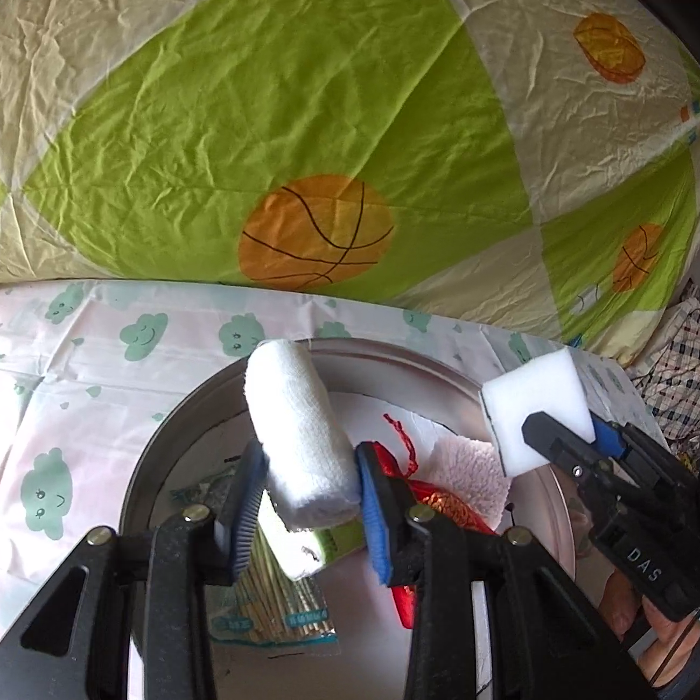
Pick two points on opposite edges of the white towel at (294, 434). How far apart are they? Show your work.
Physical span ≈ 2.8 cm
Endpoints: (261, 443), (339, 424)
Span in pixels = √((339 − 261)² + (443 − 424)²) = 80 px
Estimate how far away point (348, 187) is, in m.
0.26
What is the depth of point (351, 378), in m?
0.26
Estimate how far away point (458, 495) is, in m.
0.19
